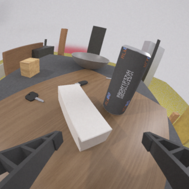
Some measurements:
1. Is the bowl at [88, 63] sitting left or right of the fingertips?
I'm going with left.
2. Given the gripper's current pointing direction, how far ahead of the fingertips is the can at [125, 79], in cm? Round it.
About 7 centimeters.
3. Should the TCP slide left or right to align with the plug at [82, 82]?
Left, I think.
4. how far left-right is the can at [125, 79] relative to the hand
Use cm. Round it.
It's 4 centimeters right.
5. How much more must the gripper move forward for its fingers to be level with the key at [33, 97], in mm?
The key at [33, 97] is 80 millimeters ahead.
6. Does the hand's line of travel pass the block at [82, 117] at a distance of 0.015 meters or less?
no
